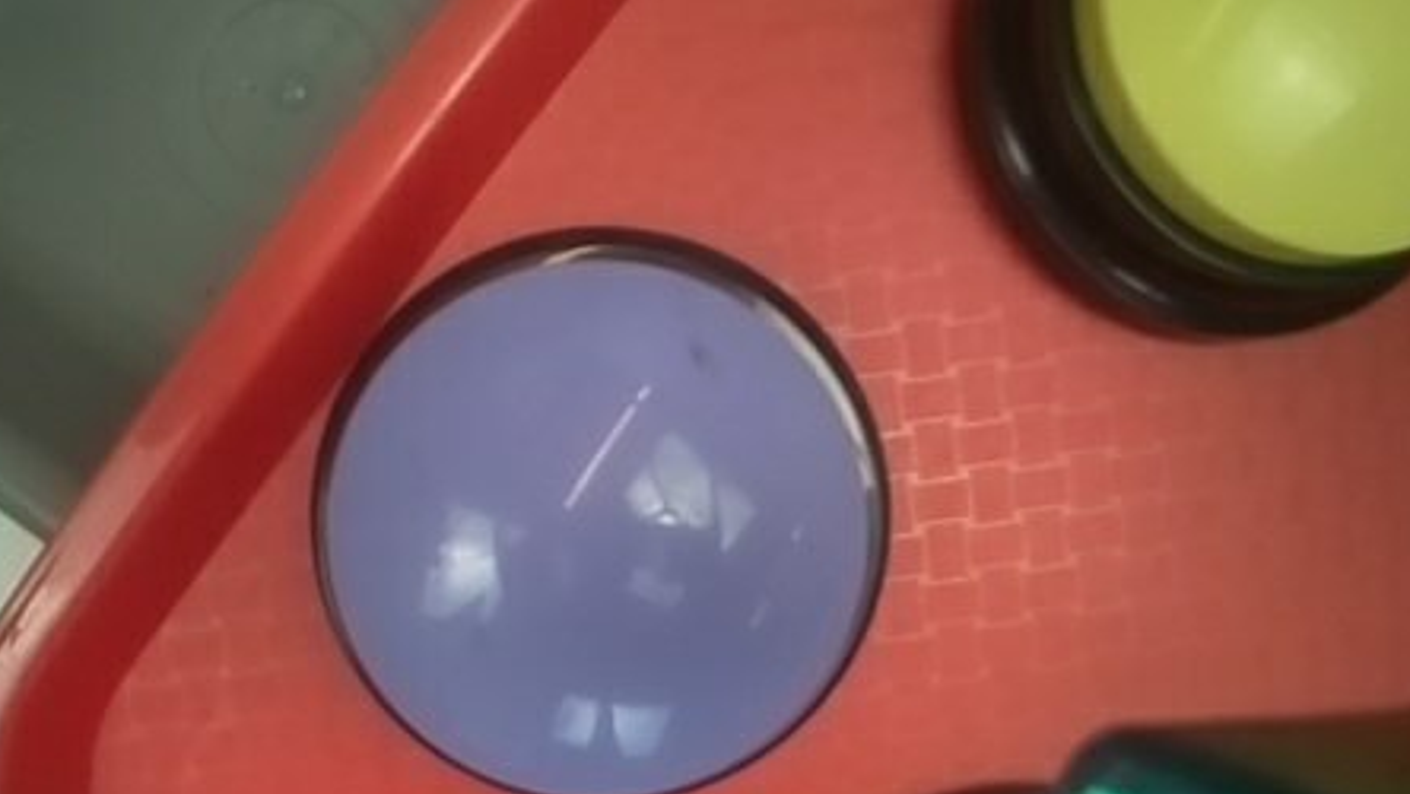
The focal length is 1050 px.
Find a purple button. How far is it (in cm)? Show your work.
Pixel: (604, 481)
Endpoints: (319, 519), (884, 519)
Span in the image = 884 - 319 = 565 px
Physical span ≈ 7.3 cm
Depth = focal length · physical span / span in the image = 1050 · 7.3 / 565 = 13.6 cm
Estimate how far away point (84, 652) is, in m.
0.16
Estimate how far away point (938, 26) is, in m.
0.16
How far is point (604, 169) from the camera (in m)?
0.16
